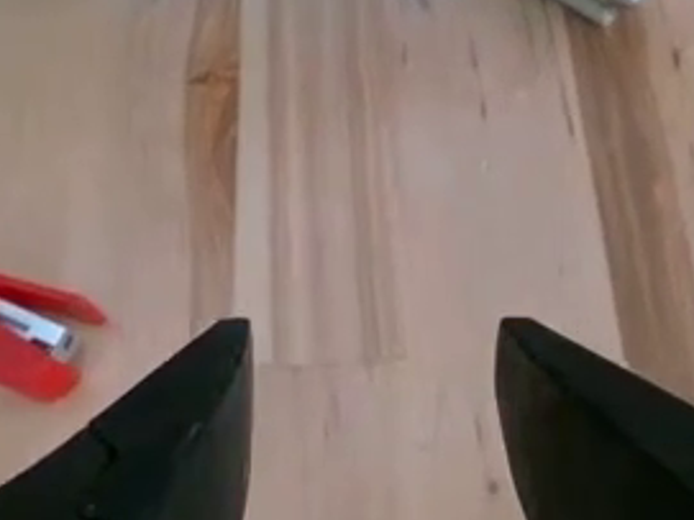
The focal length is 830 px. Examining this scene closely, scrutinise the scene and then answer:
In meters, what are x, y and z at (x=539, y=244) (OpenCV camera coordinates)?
(0.044, -0.004, 0.196)

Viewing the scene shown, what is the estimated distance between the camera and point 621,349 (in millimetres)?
185

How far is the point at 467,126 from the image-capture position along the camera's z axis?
21.0 cm

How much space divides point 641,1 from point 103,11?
0.15m

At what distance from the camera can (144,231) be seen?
21.2 centimetres

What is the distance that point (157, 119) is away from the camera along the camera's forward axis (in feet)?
0.74

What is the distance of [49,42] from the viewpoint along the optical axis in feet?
0.79

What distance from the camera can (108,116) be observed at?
227mm

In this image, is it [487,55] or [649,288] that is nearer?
[649,288]

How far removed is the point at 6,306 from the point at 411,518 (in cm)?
10.4

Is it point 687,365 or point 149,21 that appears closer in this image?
point 687,365

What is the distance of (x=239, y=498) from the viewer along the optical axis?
3.74 inches

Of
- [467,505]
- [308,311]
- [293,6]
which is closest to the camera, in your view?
[467,505]

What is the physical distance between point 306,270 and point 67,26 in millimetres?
110

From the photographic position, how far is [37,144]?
22.7 centimetres

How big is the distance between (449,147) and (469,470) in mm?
78

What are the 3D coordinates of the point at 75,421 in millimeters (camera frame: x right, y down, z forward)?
(-64, 38, 196)
